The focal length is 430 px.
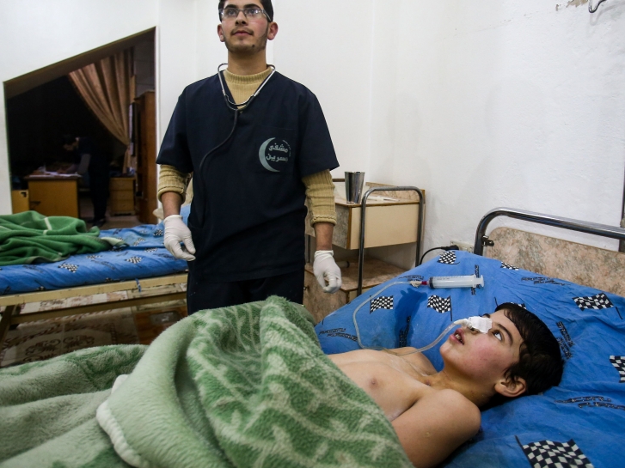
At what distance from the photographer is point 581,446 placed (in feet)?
3.07

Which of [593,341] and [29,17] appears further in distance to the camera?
[29,17]

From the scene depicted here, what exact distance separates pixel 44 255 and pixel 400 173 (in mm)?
2063

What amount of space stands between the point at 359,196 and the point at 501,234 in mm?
758

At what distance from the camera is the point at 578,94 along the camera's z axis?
5.51 ft

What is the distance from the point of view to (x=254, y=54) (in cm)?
161

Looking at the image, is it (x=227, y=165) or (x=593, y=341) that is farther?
(x=227, y=165)

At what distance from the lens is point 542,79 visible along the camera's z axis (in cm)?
182

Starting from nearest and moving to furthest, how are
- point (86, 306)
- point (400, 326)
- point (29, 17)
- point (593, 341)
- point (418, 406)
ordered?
point (418, 406), point (593, 341), point (400, 326), point (86, 306), point (29, 17)

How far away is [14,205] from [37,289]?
2691 millimetres

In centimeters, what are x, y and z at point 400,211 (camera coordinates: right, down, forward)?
(51, -13, 245)

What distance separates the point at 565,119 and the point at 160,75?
3675 millimetres

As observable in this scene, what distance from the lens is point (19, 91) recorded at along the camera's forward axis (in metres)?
4.39

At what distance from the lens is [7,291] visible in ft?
6.98

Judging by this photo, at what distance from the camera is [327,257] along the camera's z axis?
1.65m

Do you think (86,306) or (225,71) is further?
(86,306)

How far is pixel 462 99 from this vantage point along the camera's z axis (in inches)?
88.1

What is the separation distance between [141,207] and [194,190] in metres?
5.33

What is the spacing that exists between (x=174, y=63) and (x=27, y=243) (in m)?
2.55

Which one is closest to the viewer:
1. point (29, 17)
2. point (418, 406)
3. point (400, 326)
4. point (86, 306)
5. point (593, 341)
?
point (418, 406)

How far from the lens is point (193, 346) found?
932 millimetres

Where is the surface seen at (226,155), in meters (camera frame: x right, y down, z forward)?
(-0.31, -0.28, 1.57)

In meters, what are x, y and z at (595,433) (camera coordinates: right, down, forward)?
(0.65, 0.45, 0.95)
